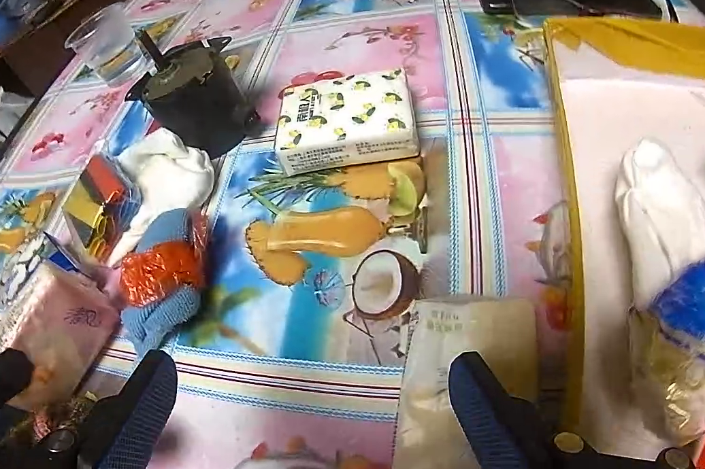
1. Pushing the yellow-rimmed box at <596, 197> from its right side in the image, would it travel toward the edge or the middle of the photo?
The middle.
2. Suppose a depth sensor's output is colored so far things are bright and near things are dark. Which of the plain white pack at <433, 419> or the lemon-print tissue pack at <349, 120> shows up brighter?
The lemon-print tissue pack.
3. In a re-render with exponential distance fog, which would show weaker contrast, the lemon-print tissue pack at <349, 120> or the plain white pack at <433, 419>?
The lemon-print tissue pack.
